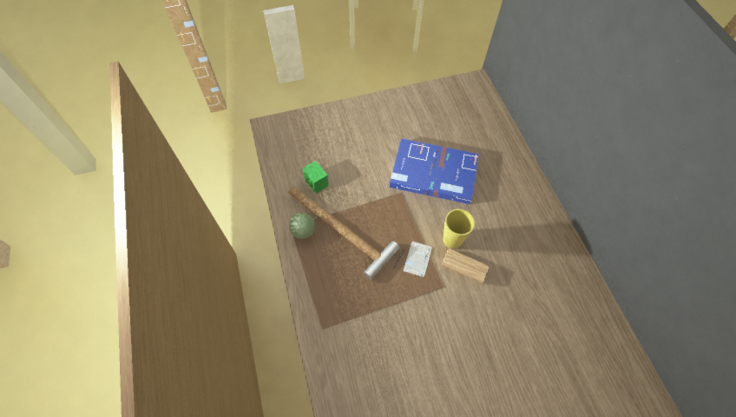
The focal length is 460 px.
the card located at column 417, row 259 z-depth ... 1.163m
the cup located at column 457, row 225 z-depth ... 1.173m
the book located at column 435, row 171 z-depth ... 1.265m
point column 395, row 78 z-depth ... 2.673m
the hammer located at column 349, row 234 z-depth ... 1.168m
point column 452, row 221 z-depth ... 1.161m
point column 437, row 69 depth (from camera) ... 2.710m
